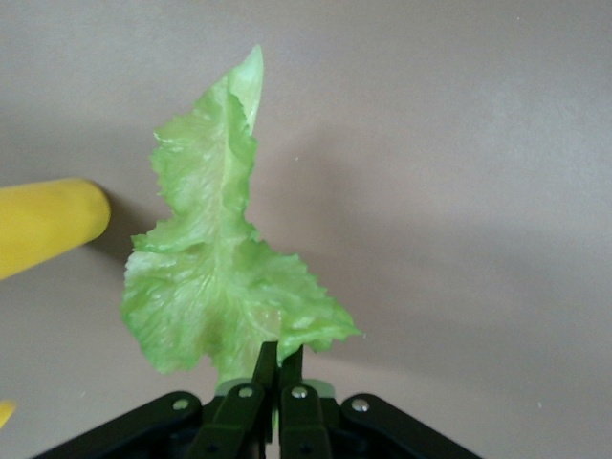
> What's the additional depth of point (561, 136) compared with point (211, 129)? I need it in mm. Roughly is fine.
It's 91 millimetres farther away.
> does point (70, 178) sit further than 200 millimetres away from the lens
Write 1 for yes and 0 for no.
1
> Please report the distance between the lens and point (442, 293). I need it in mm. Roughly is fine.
278 millimetres.
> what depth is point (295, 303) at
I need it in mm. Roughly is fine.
Looks like 144 millimetres.
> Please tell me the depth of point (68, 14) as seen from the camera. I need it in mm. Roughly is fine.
Somewhere near 241 millimetres.
